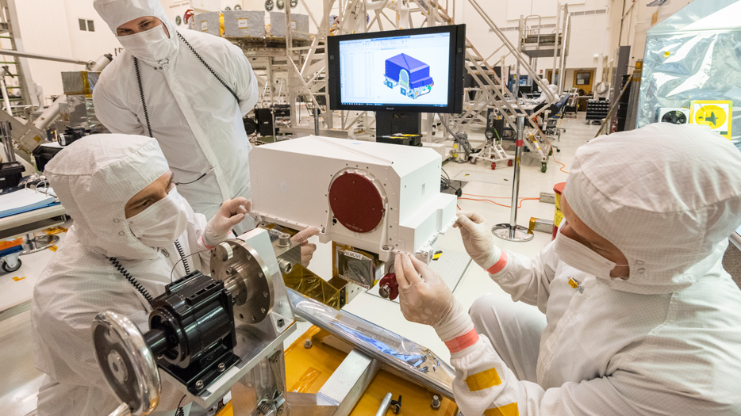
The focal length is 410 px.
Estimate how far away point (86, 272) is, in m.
0.815
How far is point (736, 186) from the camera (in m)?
0.612
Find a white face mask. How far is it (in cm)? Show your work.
Location: (582, 256)
Edge pixels: (554, 241), (609, 272)
Size in pixels = sqrt((609 - 554)^2 + (272 - 241)^2) = 63 px
Real size: about 11.3 cm
Depth = focal length * real size / size in pixels = 410 * 11.3 / 63 = 73.5 cm
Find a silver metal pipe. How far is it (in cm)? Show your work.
Location: (378, 344)
Edge pixels: (287, 291), (451, 381)
Size in pixels = sqrt((451 - 287)^2 + (381 - 291)^2) = 187 px
Real size: about 46.8 cm
Depth = focal length * real size / size in pixels = 410 * 46.8 / 187 = 102.6 cm
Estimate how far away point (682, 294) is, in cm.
67.6
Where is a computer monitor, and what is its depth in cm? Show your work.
Location: (398, 70)
Edge pixels: (328, 74), (462, 67)
Size in pixels = sqrt((462 - 328)^2 + (74 - 67)^2) = 134 px
Real size: about 55.5 cm
Depth = focal length * real size / size in pixels = 410 * 55.5 / 134 = 169.8 cm
